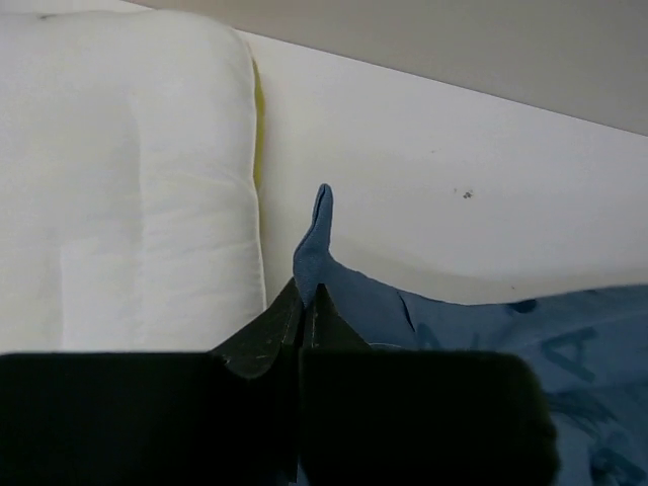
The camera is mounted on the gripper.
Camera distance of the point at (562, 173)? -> roughly 49.0 cm
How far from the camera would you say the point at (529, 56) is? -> roughly 42.7 cm
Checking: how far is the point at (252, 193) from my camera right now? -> roughly 33.9 cm
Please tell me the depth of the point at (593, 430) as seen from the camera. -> roughly 36.7 cm
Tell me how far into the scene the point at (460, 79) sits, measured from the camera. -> roughly 47.8 cm
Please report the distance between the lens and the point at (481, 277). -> roughly 43.8 cm
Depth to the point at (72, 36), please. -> roughly 33.9 cm
